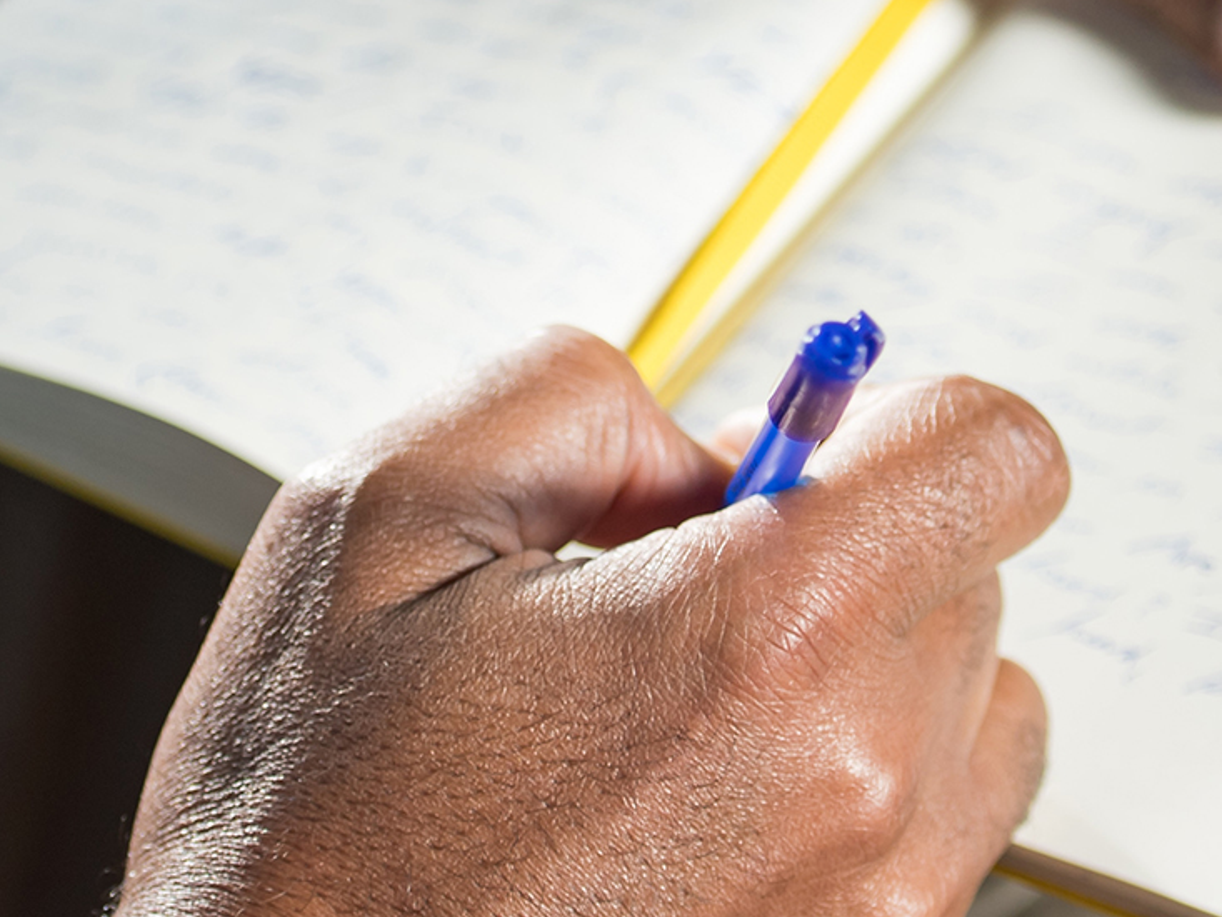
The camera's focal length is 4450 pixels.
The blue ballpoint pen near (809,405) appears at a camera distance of 0.535 metres.
